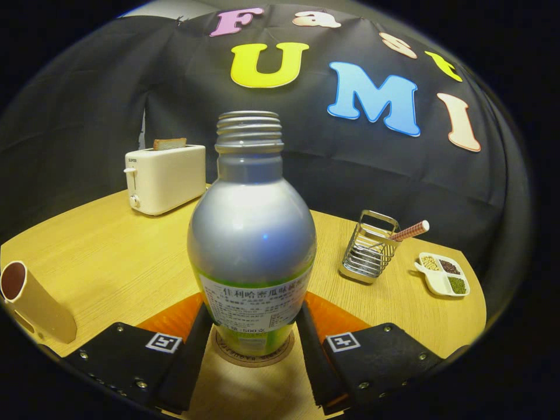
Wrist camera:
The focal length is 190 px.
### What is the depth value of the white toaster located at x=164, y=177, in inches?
15.0 in

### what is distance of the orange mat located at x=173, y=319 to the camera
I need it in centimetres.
8.2 cm

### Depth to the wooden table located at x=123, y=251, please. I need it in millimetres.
261 mm

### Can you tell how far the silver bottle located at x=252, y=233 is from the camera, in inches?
2.7 in

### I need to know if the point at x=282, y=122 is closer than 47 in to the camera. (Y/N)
Y

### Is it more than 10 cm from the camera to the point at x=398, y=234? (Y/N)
Y

